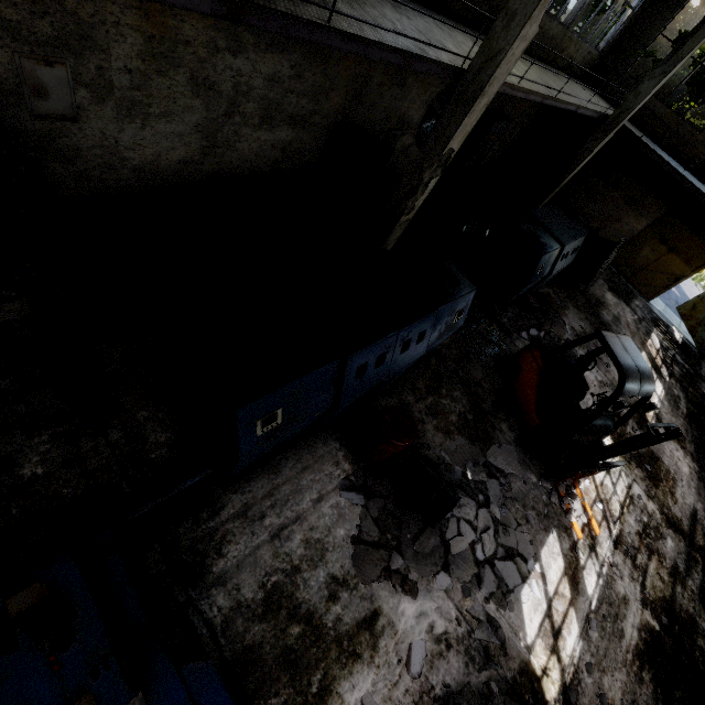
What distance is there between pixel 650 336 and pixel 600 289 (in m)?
2.60

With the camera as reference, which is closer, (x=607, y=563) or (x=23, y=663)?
(x=23, y=663)

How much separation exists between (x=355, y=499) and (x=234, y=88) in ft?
24.1

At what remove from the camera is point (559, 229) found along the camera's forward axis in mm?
10352

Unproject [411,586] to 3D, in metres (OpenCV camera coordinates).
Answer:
(0.85, 3.38, 5.09)

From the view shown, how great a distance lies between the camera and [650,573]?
23.7 feet

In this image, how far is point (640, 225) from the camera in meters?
15.1

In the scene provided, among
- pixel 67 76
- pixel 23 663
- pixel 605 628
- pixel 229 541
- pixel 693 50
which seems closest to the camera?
pixel 23 663

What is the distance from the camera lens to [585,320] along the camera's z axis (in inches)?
482

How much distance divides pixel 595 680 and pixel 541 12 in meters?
10.0

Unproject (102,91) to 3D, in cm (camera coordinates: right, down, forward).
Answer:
(-368, -385, 520)

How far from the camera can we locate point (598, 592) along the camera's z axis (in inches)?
253

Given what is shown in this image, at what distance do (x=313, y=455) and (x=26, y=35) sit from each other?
21.4 feet

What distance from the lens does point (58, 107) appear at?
5.02 m

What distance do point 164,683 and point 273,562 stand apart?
83.2 inches

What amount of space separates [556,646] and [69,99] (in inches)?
432

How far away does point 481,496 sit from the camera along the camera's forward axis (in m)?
6.24

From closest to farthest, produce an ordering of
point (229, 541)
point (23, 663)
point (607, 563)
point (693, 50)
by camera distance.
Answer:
point (23, 663), point (229, 541), point (607, 563), point (693, 50)

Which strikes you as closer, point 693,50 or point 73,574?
point 73,574

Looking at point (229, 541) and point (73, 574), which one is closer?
point (73, 574)

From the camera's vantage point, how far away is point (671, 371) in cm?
1302

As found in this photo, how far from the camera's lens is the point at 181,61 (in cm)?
548

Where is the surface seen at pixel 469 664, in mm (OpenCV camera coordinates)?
(1621, 4315, 4871)
